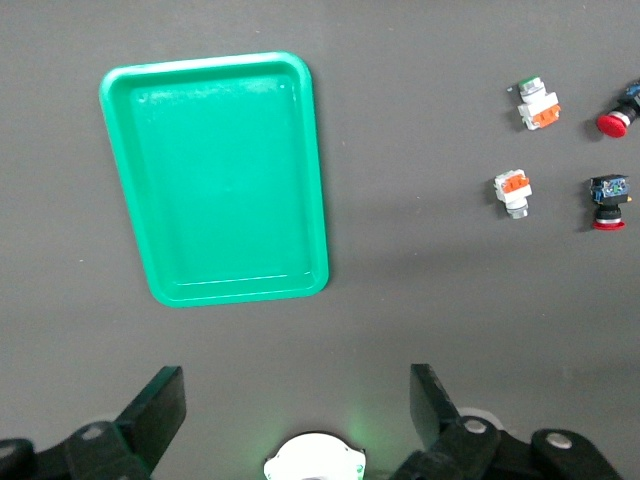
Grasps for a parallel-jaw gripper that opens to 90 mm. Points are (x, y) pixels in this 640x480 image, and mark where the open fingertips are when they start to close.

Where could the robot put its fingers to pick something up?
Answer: [[512, 112], [554, 90]]

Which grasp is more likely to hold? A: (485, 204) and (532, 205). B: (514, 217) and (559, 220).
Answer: A

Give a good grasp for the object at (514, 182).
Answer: [[505, 164], [514, 220]]

